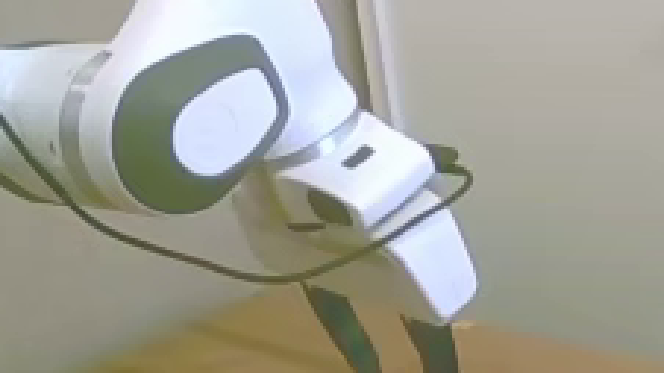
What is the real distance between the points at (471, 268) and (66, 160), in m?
0.242
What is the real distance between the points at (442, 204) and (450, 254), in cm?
3.0
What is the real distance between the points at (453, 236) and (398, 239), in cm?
3.9
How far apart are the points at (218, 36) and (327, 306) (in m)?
0.259
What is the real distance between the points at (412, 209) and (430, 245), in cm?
2.3
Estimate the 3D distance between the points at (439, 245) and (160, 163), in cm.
17.6
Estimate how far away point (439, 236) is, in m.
0.692
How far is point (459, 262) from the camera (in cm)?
70.2
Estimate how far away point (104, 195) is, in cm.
62.9
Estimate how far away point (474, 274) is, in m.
0.711
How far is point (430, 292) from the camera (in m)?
0.690
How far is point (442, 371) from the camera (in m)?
0.776
